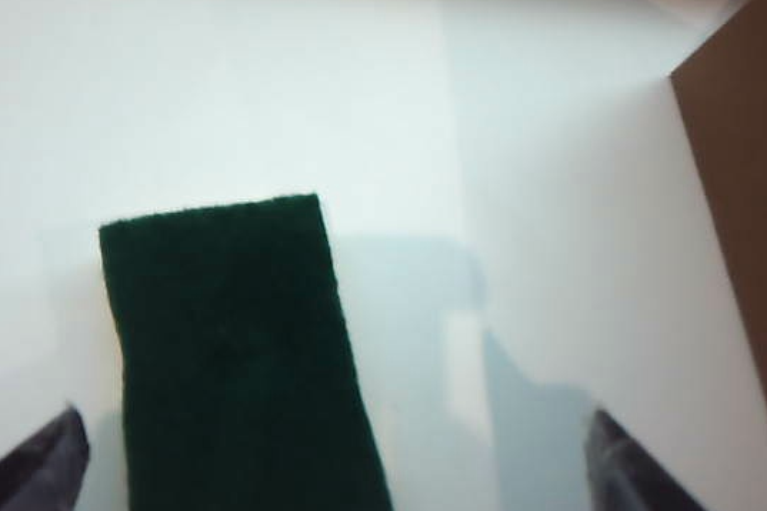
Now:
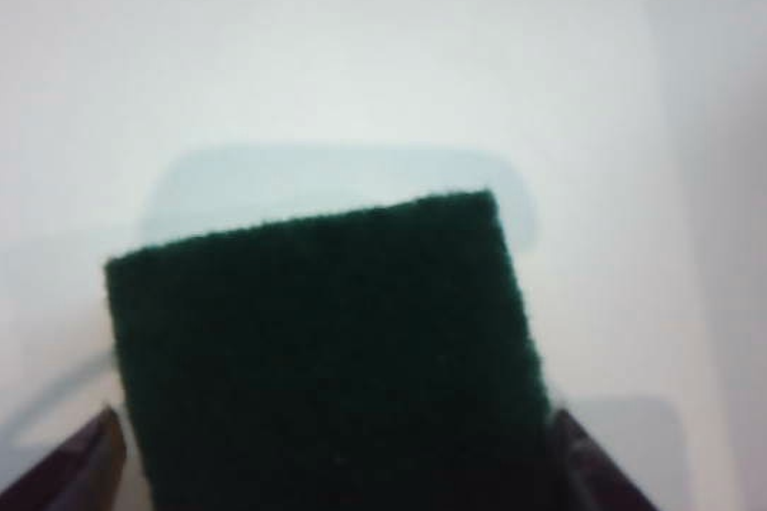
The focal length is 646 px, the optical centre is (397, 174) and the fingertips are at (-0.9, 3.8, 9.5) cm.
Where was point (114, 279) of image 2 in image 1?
[104, 236]
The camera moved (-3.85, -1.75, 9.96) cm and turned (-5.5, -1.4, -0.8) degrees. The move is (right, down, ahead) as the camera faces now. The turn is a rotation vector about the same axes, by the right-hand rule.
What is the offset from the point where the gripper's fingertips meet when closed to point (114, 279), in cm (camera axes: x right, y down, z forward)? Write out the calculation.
Match in image 1: (104, 236)
Lens distortion: small
Corrected for the turn = (104, 236) rotated by (5.5, 1.4, 0.8) degrees = (124, 170)
Disparity in y = 170 - 279 = -109 px
Pixels from centre = 170 - 174 = -4 px
Depth = (focal length × move down - pixels from centre × move ahead) / disparity = (646 × (-1.75) - (-4) × 9.96) / (-109) = (-1130.5 - (-39.84)) / (-109) = -1090.66 / (-109) = 10.0 cm
Right of the camera = (x - centre x) × depth / focal length = (114 - 397) × 10.0 / 646 = -4.4 cm
Down from the camera = (y - centre y) × depth / focal length = (279 - 174) × 10.0 / 646 = 1.6 cm
Offset = (right, down, depth) - fingertips = (-4.4, 1.6, 10.0) - (-0.9, 3.8, 9.5) = (-3.5, -2.2, 0.5) cm
Would closing now pinch that exact spot? maybe
